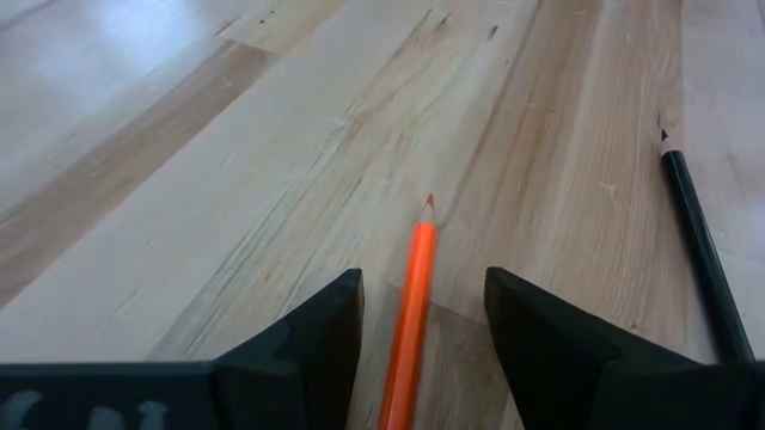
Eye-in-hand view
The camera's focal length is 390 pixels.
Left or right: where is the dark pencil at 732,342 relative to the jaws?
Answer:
I'm going with right.
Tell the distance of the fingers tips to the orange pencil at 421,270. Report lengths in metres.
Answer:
The gap is 0.005 metres.
